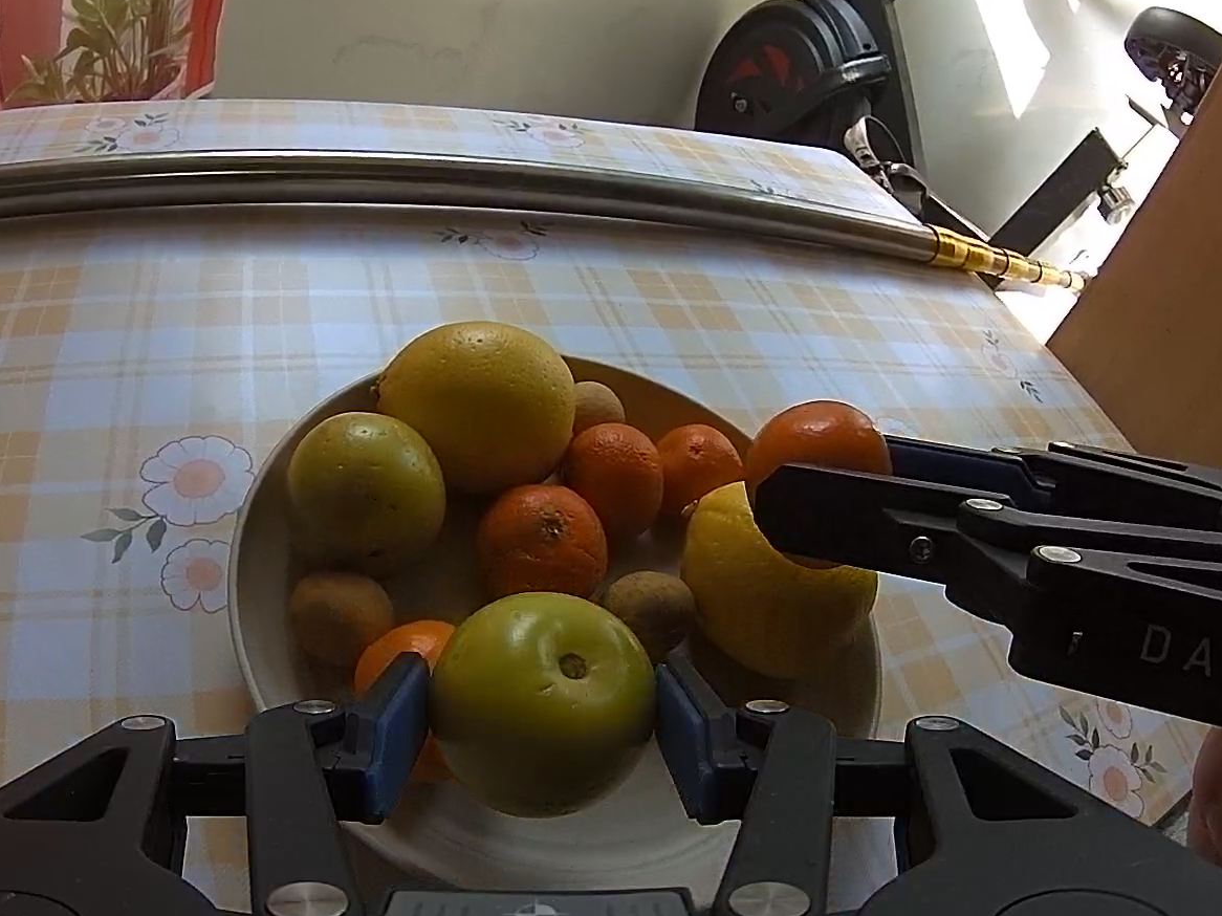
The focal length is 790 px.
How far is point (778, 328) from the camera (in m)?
0.394
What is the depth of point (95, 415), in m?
0.248
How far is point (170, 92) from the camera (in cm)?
97.2
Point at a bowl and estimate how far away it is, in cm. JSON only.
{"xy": [260, 533], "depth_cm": 20.5}
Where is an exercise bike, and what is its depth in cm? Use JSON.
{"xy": [847, 62], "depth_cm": 104.0}
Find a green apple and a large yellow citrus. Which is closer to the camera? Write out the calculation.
Green apple: at (543, 701), depth: about 12.8 cm
Large yellow citrus: at (480, 405), depth: about 22.9 cm
Compare the depths: 12.8 < 22.9
Answer: green apple
